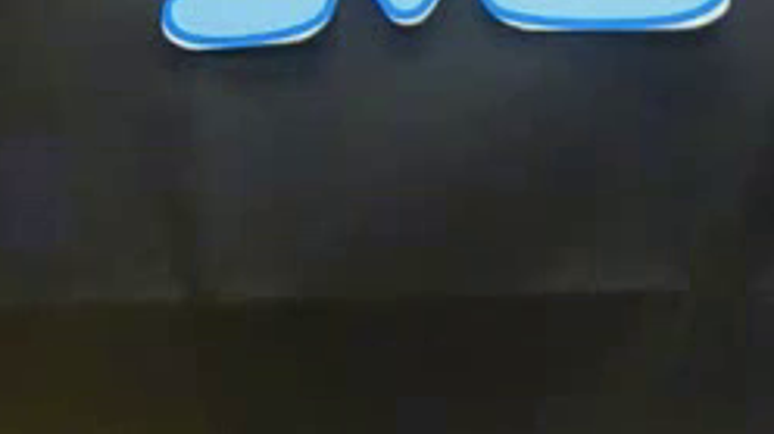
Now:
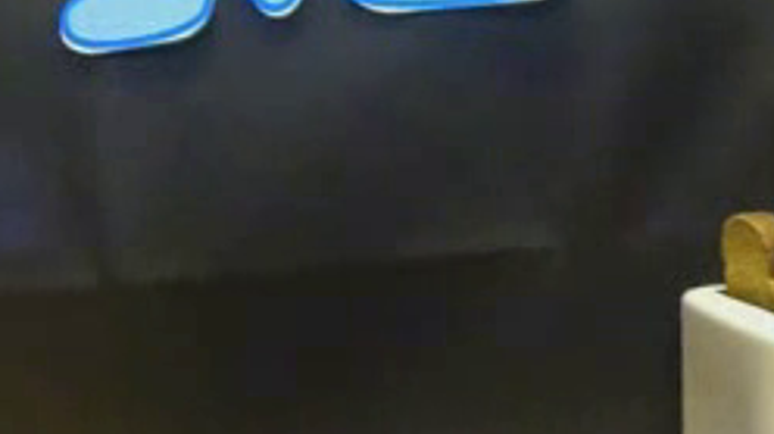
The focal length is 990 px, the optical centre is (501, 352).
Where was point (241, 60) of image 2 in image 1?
[359, 68]
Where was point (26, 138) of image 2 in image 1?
[114, 137]
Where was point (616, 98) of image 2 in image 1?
[751, 136]
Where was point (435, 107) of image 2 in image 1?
[570, 134]
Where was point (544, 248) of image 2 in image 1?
[675, 289]
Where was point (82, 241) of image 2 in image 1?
[172, 253]
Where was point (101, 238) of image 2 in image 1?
[194, 251]
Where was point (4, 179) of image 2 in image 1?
[88, 180]
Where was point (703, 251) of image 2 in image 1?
out of view
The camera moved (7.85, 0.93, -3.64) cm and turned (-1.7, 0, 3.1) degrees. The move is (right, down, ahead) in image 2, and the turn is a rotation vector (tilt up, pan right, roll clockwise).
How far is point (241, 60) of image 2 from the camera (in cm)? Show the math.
In image 1: (359, 68)
Lens distortion: too large to triangulate
Depth by eye ≈ 63.1 cm
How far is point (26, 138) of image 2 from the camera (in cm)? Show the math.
In image 1: (114, 137)
Lens distortion: too large to triangulate
Depth by eye ≈ 64.4 cm
